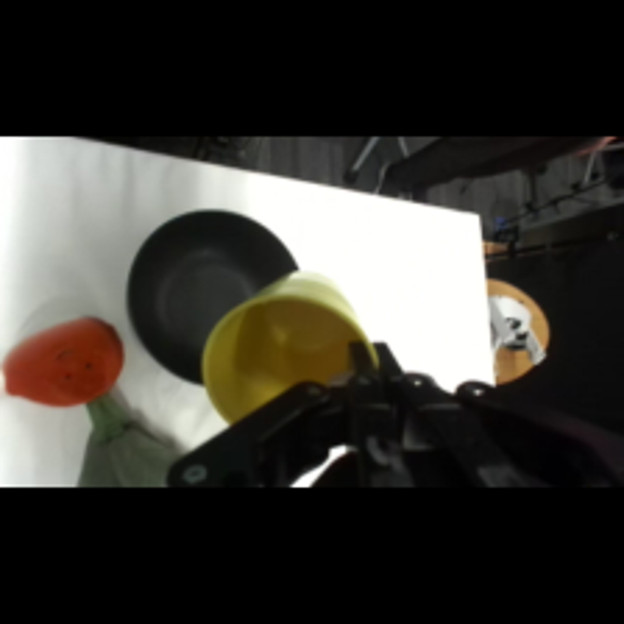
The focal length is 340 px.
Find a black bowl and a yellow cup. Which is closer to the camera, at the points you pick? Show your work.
Black bowl: at (196, 285), depth ≈ 37.0 cm
Yellow cup: at (285, 349), depth ≈ 21.2 cm
Comparison: 21.2 < 37.0
Closer to the camera: yellow cup
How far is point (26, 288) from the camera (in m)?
0.300
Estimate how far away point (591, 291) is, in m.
1.261
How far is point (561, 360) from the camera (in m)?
1.278
